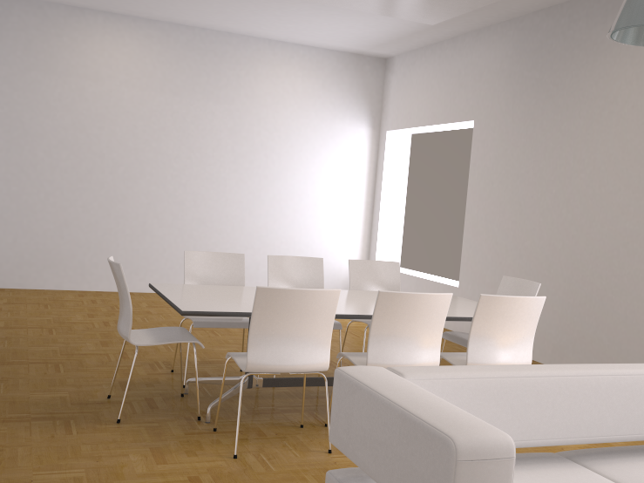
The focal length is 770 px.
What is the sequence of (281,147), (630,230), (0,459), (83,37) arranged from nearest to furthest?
(0,459) → (630,230) → (83,37) → (281,147)

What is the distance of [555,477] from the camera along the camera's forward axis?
259 cm

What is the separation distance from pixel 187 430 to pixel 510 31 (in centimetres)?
574

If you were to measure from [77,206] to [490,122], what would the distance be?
5.17 metres

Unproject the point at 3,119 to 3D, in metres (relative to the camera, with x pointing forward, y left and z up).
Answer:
(9.45, 3.81, 1.46)

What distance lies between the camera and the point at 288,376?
6075 millimetres

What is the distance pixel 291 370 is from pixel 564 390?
5.87 feet

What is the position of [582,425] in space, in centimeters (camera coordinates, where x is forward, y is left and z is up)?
(274, -94, -66)

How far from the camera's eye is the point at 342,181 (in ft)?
36.3

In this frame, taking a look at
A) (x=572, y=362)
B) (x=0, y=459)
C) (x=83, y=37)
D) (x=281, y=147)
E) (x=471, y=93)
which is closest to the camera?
(x=0, y=459)

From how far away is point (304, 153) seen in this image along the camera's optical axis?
10827 millimetres

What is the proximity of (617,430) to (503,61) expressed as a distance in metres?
6.21

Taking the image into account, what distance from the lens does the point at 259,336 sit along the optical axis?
4112 millimetres

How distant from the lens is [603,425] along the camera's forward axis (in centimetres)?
277

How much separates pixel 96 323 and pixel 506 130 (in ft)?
15.4

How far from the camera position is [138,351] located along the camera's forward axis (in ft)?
21.5

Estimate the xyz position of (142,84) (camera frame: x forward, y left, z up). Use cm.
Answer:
(998, 228, 200)

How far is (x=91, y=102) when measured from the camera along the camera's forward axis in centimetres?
978

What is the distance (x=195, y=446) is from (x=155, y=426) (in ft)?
1.37

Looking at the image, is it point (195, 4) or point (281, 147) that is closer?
point (195, 4)

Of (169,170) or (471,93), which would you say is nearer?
(471,93)

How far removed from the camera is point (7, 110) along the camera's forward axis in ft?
31.0

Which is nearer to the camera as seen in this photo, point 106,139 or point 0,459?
point 0,459
